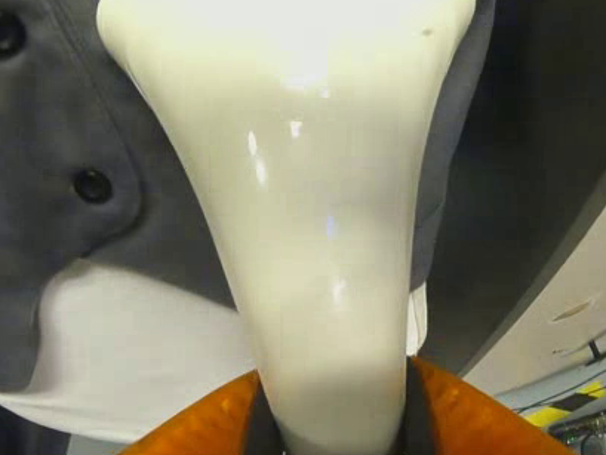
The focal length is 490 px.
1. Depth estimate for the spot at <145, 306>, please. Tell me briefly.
24.2 cm from the camera.
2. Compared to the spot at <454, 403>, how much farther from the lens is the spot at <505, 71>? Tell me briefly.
Roughly 7.7 cm farther from the camera.
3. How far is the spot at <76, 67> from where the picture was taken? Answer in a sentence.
That's 14.1 cm.
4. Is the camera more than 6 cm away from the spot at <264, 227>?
yes
